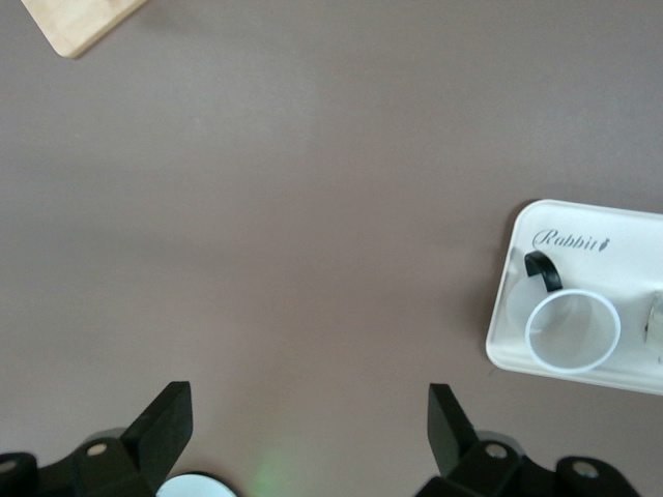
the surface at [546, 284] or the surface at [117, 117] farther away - the surface at [117, 117]
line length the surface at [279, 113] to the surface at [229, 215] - 14.4 cm
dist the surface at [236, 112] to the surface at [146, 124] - 11.9 cm
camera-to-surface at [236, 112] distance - 48.8 cm
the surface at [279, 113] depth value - 48.3 cm
